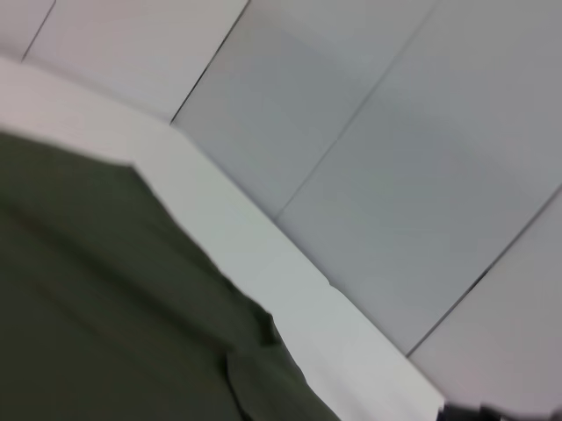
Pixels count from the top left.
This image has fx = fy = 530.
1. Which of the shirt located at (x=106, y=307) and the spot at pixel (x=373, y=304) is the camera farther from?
The spot at pixel (x=373, y=304).
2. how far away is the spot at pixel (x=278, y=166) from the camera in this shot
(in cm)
Estimated at 110.3 centimeters.
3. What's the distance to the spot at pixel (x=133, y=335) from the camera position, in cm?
It's about 45.7 centimeters away.
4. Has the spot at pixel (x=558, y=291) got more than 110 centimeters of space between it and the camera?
nope
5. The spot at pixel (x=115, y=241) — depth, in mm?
It's about 578 millimeters away.
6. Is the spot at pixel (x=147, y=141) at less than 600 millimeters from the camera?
nope
